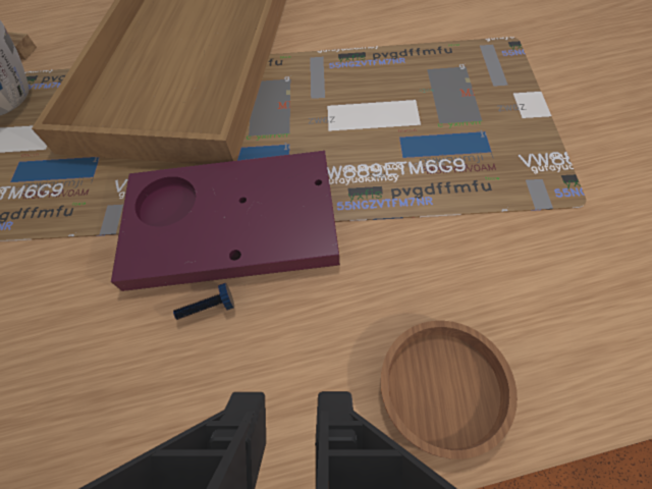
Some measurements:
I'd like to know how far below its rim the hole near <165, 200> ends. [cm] About 0.9 centimetres.
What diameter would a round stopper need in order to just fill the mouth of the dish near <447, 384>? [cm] About 7.2 centimetres.
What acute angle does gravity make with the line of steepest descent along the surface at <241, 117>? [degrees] About 0 degrees.
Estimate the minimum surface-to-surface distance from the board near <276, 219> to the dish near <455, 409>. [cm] About 7.0 centimetres.
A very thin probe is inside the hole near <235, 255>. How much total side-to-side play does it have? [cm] About 0.9 centimetres.
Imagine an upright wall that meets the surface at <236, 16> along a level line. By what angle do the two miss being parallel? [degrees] About 90 degrees.
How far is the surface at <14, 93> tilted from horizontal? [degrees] About 70 degrees.
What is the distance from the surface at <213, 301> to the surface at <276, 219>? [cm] About 7.6 centimetres.
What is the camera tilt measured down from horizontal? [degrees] About 60 degrees.
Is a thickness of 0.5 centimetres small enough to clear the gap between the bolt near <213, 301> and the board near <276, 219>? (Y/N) Y.
